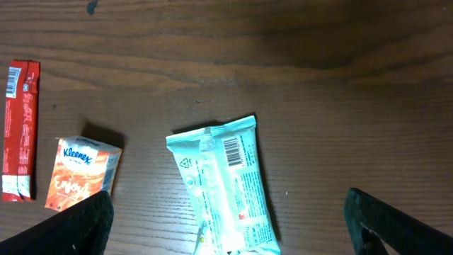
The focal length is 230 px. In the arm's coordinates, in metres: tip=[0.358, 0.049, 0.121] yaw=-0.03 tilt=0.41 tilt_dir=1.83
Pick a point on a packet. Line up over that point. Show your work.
Packet: at (213, 149)
Going straight down, the gripper lands at: (240, 161)
Gap right in the picture ≈ -0.024 m
Gap up in the picture ≈ 0.010 m
Picture right, in the arm's axes = (cos(yaw), sin(yaw)) = (cos(-0.03), sin(-0.03)) = (1.000, -0.030)
Picture up, in the arm's axes = (-sin(yaw), cos(yaw)) = (0.030, 1.000)
Move = gap right * picture right + gap up * picture up = -0.024 * (1.000, -0.030) + 0.010 * (0.030, 1.000) = (-0.024, 0.011) m
Goal = tip + move = (0.358, 0.049) + (-0.024, 0.011) = (0.334, 0.060) m
Length of the move = sqrt((-0.024)^2 + 0.011^2) = 0.026 m
Lined up already (within 0.02 m)? 0.026 >= 0.02, so no
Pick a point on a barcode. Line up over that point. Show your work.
Barcode: at (15, 71)
Going straight down, the gripper lands at: (240, 161)
Gap right in the picture ≈ -0.239 m
Gap up in the picture ≈ 0.086 m
Picture right, in the arm's axes = (cos(yaw), sin(yaw)) = (cos(-0.03), sin(-0.03)) = (1.000, -0.030)
Picture up, in the arm's axes = (-sin(yaw), cos(yaw)) = (0.030, 1.000)
Move = gap right * picture right + gap up * picture up = -0.239 * (1.000, -0.030) + 0.086 * (0.030, 1.000) = (-0.236, 0.093) m
Goal = tip + move = (0.358, 0.049) + (-0.236, 0.093) = (0.122, 0.142) m
Length of the move = sqrt((-0.236)^2 + 0.093^2) = 0.254 m
Lined up already (within 0.02 m)? 0.254 >= 0.02, so no
